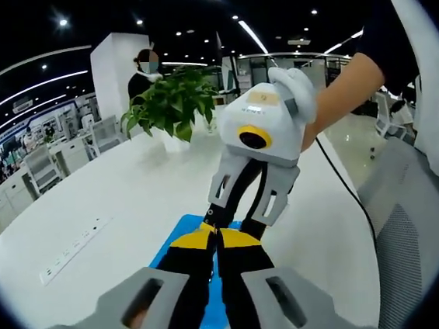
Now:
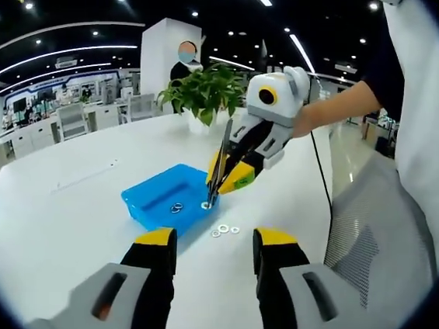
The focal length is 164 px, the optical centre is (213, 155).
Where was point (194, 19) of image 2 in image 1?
[140, 27]
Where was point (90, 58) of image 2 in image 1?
[45, 94]
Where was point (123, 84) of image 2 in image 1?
[83, 112]
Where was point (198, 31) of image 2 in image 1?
[145, 39]
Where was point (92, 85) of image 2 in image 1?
[53, 122]
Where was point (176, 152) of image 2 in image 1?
[164, 186]
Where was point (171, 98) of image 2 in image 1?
[137, 120]
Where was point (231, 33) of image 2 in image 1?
[179, 34]
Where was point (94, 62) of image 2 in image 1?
[49, 97]
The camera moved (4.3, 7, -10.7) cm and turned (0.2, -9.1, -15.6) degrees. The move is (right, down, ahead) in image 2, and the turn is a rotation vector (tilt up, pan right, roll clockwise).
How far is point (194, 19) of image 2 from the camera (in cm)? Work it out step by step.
In image 1: (140, 27)
Lens distortion: too large to triangulate
Estimated depth: about 275.3 cm
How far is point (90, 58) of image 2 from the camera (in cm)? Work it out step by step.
In image 1: (45, 94)
Lens distortion: too large to triangulate
Estimated depth: about 365.6 cm
